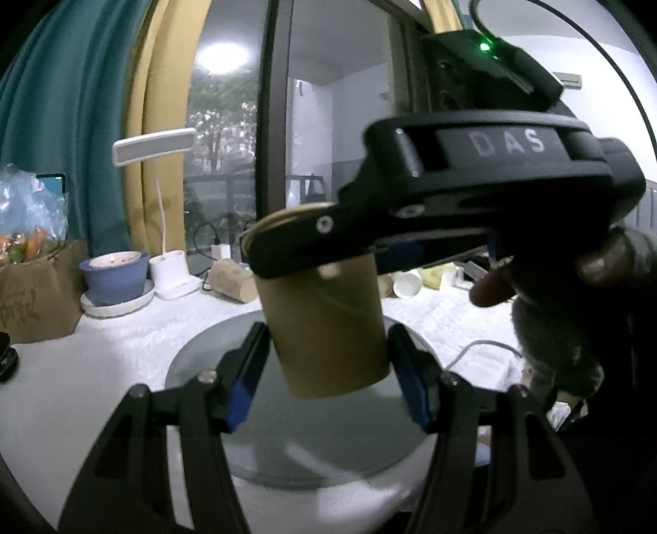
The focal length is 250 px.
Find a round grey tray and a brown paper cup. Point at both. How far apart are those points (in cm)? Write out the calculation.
Round grey tray: pixel (292, 444), depth ~ 16.0 cm
Brown paper cup: pixel (325, 318), depth ~ 9.6 cm
Gap across the image ~ 12.2 cm
Depth gap = 16.0 - 9.6 = 6.4 cm
Distance = sqrt(gap across the image**2 + depth gap**2) = sqrt(12.2**2 + 6.4**2) = 13.8 cm
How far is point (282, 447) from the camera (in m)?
0.156
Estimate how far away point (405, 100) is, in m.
1.179
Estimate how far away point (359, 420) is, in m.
0.188
